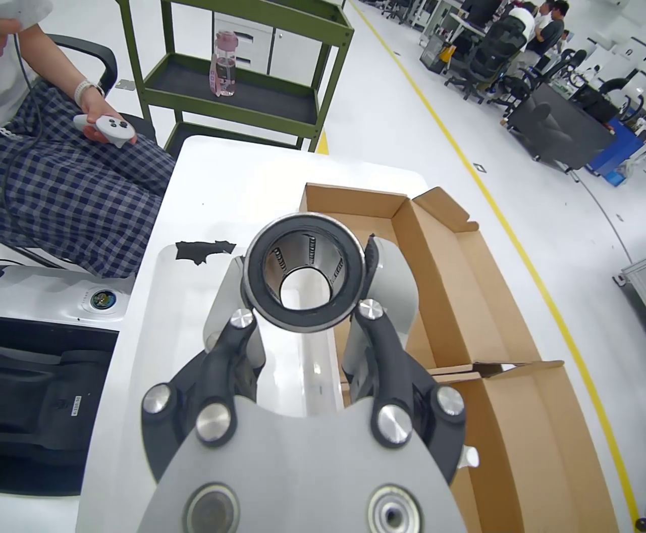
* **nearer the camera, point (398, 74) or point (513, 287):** Point (513, 287).
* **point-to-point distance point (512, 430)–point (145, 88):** 1.24 m.
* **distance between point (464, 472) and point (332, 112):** 2.13 m.
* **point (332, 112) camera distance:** 1.88 m.
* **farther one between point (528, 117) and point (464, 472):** Point (528, 117).
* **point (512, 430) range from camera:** 0.28 m.
